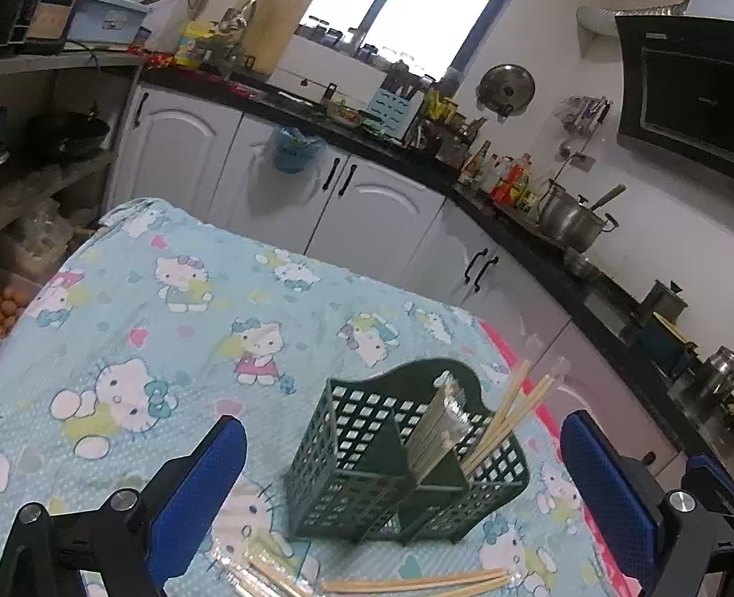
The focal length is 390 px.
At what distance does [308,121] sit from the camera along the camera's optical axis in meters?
1.231

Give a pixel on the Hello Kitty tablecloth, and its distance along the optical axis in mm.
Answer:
(147,343), 370 mm

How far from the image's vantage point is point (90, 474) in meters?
0.223

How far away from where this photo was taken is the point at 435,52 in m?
1.722

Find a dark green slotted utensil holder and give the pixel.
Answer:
(398, 469)

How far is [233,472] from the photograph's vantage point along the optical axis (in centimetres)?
10.0

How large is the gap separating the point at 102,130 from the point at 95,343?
1.109 m

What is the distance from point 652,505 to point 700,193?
1.486m

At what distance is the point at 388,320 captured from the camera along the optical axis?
25.69 inches

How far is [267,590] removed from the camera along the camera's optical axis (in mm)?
217

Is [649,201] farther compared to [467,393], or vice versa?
[649,201]

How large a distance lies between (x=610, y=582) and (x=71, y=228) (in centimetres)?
147.5

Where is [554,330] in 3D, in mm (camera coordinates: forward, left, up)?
(807, -426, -70)

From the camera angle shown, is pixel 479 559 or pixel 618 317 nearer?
pixel 479 559

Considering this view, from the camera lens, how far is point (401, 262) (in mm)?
1579

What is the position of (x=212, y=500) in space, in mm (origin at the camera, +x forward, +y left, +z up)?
(86, 42, -52)

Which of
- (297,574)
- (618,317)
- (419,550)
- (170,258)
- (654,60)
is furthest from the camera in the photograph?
(654,60)

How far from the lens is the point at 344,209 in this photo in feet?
4.690

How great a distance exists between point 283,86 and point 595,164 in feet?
4.933
